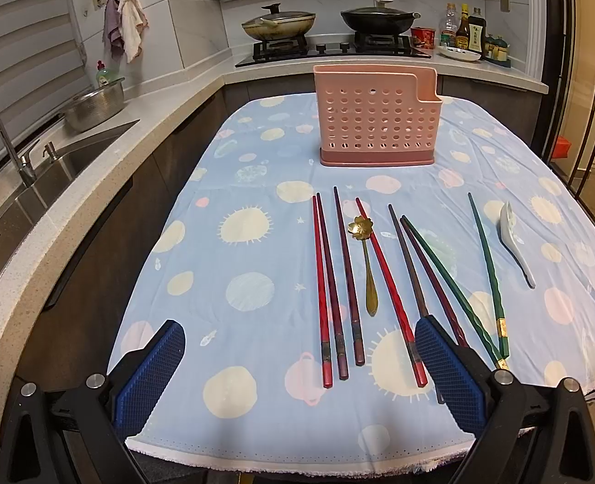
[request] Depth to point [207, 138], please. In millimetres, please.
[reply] approximately 801 millimetres
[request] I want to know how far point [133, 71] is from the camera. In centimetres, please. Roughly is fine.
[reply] approximately 82 centimetres
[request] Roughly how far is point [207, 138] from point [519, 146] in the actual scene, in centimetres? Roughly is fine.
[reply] approximately 84 centimetres
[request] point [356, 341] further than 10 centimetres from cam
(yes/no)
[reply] yes
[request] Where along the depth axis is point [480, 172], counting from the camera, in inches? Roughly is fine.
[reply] approximately 15 inches
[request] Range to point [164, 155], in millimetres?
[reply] approximately 581 millimetres
